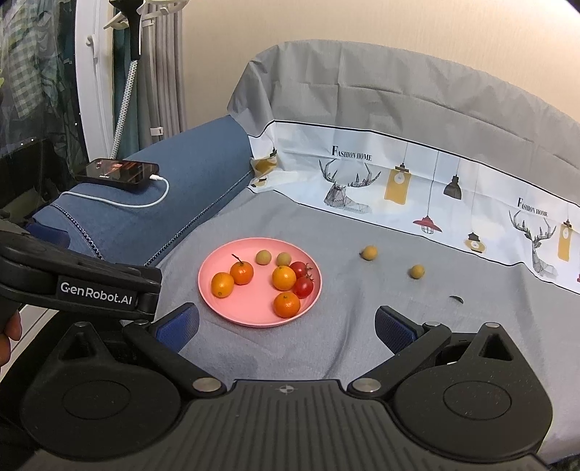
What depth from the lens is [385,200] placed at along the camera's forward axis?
0.69 meters

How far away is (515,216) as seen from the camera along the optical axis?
23.30 inches

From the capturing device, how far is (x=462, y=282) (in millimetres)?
465

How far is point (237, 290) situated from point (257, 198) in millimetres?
284

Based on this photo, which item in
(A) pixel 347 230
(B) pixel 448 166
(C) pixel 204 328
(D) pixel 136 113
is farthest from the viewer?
(D) pixel 136 113

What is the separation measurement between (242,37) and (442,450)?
1121 millimetres

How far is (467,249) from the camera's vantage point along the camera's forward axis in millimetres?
552

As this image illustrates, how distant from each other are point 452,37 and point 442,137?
36.0 cm

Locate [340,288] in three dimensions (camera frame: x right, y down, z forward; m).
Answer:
(0.090, 0.079, 0.452)

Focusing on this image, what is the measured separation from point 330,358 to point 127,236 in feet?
1.12

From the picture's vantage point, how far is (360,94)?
644 mm

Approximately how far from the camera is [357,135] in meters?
0.69

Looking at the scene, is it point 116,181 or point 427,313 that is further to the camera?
point 427,313

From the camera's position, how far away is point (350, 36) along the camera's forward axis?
2.184 ft

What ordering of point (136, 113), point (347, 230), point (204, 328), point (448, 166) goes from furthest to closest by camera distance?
point (136, 113) > point (448, 166) > point (347, 230) > point (204, 328)

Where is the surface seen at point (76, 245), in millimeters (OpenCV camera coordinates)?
(-283, 4, 282)

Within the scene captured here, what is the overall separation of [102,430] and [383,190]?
2.508ft

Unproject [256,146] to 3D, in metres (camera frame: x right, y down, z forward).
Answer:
(-0.086, -0.261, 0.701)

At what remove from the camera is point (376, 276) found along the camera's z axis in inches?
18.85

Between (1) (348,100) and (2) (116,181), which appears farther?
(1) (348,100)

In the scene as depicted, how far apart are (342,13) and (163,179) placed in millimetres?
776

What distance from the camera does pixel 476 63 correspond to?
54.2 cm

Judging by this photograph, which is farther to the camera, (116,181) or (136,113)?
(136,113)
